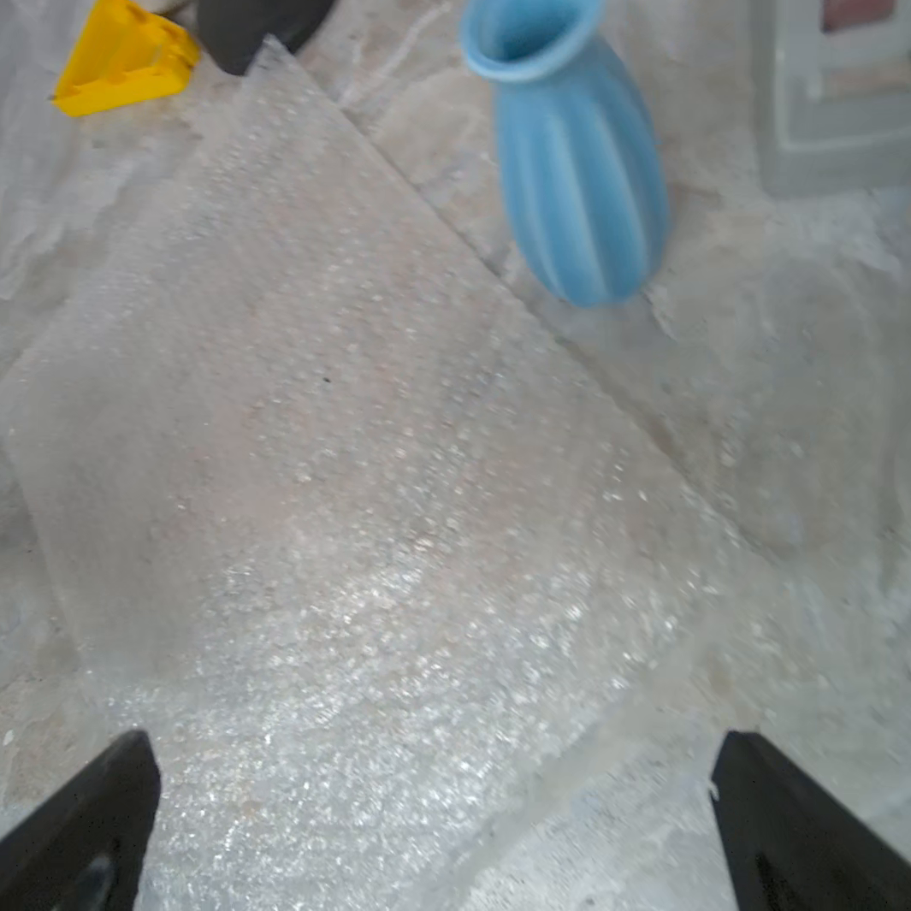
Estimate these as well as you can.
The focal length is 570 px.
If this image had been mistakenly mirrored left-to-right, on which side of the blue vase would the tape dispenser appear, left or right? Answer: Left.
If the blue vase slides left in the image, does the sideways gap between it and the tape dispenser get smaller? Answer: No.
